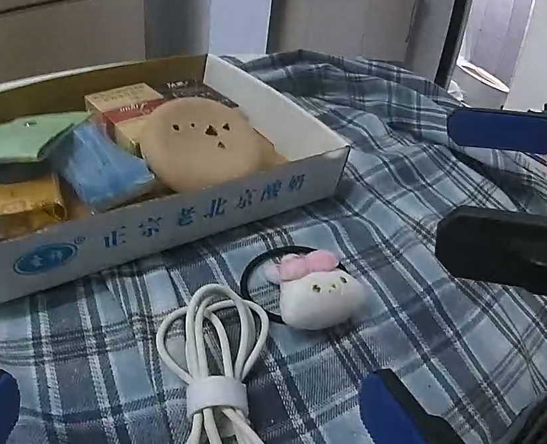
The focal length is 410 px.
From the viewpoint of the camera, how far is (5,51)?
2.861ft

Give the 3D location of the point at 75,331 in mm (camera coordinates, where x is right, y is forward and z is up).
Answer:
(-90, 168, -50)

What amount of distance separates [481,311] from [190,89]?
0.274 meters

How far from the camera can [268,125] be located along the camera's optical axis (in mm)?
319

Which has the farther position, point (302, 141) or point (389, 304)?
point (302, 141)

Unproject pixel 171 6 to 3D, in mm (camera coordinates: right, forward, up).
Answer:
(-358, 1411, 851)

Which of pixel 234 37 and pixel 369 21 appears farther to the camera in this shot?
pixel 369 21

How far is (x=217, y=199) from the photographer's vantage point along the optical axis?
21.2 cm

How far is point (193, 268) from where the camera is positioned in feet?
0.692

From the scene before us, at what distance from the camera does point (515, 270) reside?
87 mm

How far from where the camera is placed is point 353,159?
319mm

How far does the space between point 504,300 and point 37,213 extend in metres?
0.289

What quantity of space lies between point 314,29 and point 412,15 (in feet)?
1.937

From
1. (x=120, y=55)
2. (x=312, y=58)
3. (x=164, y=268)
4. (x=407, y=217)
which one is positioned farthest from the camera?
(x=120, y=55)

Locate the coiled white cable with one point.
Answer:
(225, 404)

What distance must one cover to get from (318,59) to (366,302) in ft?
0.940

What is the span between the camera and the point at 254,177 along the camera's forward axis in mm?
219

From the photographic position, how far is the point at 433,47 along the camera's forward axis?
1866 mm
